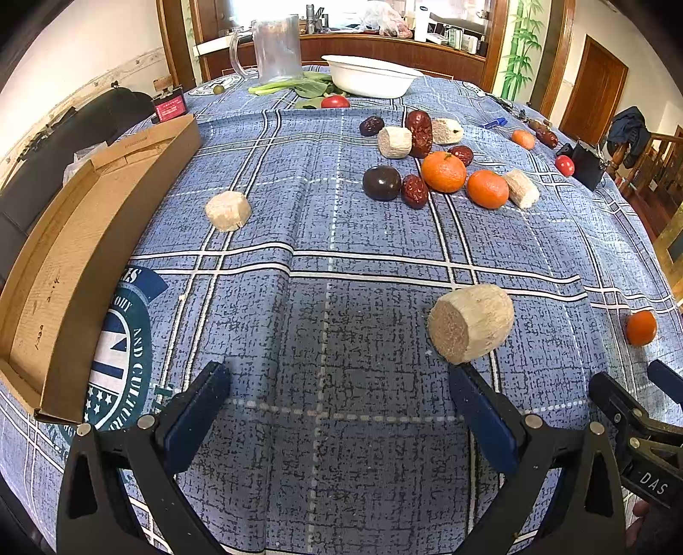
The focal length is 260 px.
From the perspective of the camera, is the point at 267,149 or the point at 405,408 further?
the point at 267,149

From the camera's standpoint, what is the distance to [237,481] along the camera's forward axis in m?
0.081

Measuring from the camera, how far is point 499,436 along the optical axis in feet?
0.202

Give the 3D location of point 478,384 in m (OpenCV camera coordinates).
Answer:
(0.052, 0.036, 0.085)

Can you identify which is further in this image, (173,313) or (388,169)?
(388,169)

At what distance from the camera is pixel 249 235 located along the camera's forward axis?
6.16 inches

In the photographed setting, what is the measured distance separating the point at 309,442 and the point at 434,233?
139 millimetres

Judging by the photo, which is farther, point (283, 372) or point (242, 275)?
point (242, 275)

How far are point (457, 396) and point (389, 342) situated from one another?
4.1 cm

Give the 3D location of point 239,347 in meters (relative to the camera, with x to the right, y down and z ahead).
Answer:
(-0.048, 0.029, 0.116)

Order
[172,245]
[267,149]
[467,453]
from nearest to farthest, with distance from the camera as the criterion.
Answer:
[467,453], [172,245], [267,149]

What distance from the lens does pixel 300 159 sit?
0.202m

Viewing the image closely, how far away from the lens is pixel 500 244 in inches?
6.10

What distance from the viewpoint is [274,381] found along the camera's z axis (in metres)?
0.109

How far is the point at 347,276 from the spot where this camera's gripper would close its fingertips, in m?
0.042

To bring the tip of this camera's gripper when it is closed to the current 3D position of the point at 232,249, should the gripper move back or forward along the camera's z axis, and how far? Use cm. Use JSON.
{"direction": "forward", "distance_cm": 2.1}

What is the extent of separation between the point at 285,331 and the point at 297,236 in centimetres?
6.2

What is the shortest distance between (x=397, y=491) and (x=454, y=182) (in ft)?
0.634

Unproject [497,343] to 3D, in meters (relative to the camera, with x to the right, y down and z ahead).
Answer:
(0.065, 0.024, 0.094)

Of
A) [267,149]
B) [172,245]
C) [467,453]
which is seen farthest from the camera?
[267,149]

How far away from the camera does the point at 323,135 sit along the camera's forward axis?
0.229m

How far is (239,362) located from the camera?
0.112 m

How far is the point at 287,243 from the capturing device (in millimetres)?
148

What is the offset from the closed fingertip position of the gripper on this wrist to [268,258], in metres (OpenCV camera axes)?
(-0.040, -0.051, 0.011)

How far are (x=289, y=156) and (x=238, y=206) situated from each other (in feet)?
0.274

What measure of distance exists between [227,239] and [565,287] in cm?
23.5

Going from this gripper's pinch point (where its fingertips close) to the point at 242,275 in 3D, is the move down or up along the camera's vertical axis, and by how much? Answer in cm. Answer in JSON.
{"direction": "up", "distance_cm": 4.1}
